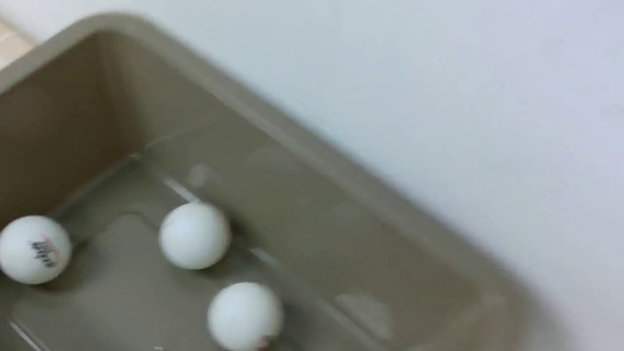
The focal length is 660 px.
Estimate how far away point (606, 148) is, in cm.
24.7
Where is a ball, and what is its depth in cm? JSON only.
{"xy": [31, 246], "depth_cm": 37.8}
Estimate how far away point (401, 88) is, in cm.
29.4
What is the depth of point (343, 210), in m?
0.345
